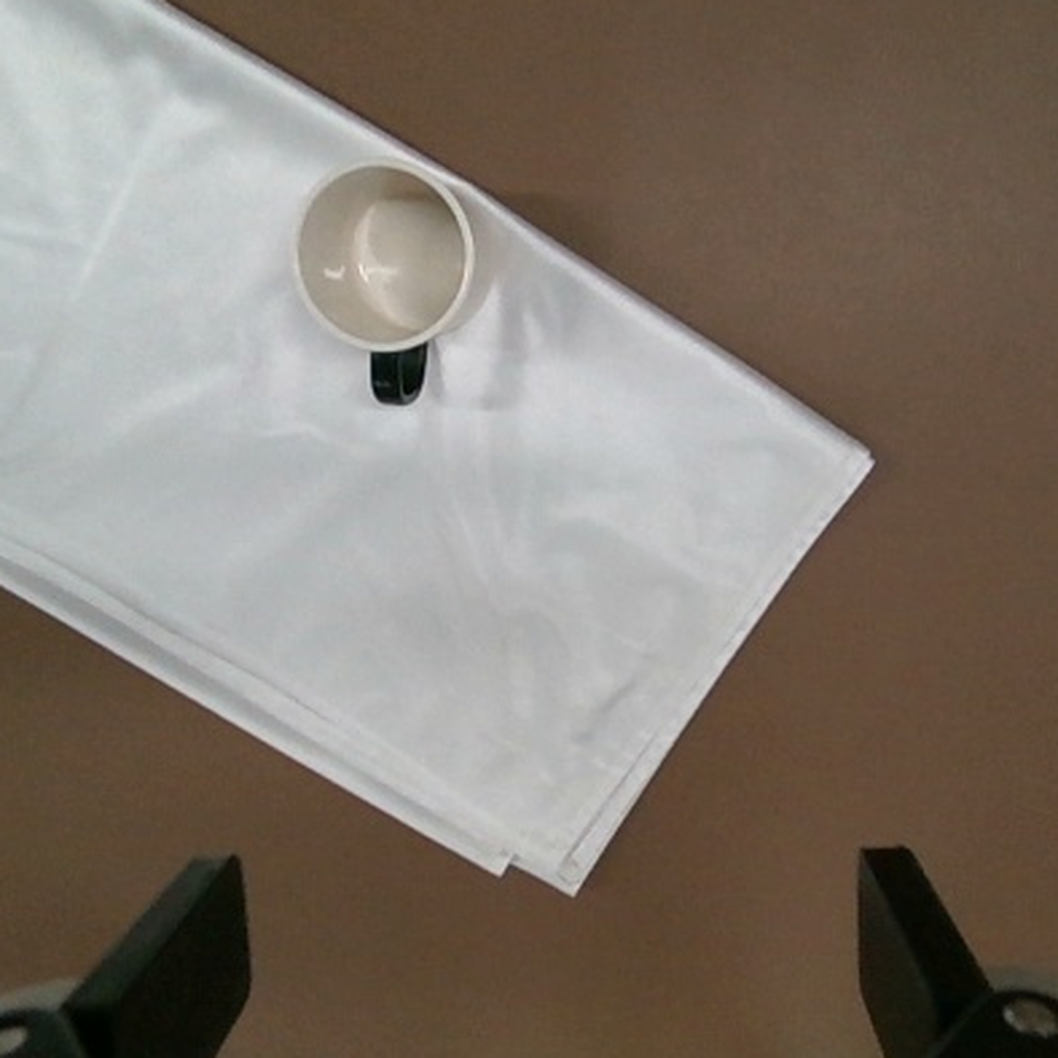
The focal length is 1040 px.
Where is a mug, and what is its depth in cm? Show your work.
Location: (382, 243)
Endpoints: (324, 324), (467, 218)
Apparent span = √((467 − 324)² + (324 − 218)²) = 178 px
Real span ≈ 10.1 cm
Depth = focal length × real span ÷ apparent span = 1040 × 10.1 ÷ 178 = 59.0 cm
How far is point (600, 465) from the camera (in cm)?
61.1
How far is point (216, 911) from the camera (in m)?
0.139
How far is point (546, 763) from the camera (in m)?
0.645
